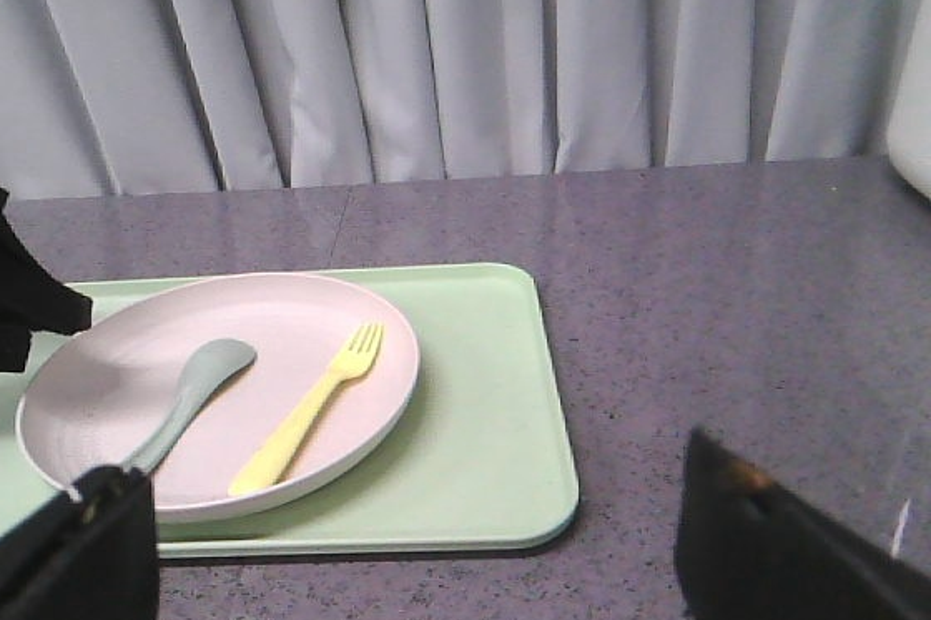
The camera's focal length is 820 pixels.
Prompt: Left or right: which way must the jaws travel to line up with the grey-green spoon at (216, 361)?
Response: left

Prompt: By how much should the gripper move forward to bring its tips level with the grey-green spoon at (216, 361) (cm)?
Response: 35.9

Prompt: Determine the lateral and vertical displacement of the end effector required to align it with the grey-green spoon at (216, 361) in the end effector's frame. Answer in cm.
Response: left 11.5 and down 14.6

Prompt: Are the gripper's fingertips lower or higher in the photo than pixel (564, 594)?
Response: higher

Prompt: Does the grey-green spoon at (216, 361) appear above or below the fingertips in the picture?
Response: above

